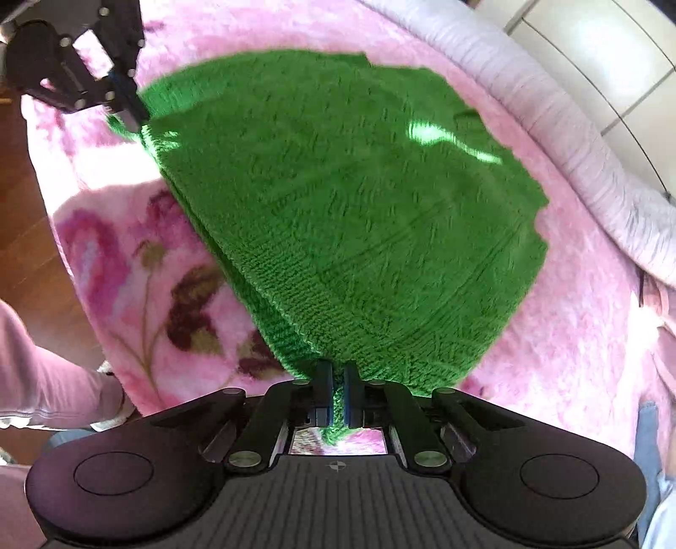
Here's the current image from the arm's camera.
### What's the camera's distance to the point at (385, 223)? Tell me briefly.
Approximately 25.1 cm.

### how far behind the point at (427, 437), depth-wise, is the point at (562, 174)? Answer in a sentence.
It's 47.7 cm farther away.

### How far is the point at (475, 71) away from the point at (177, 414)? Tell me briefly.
Estimated: 81.8 cm.

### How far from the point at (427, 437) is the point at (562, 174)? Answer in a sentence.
I'd say 76.4 cm.

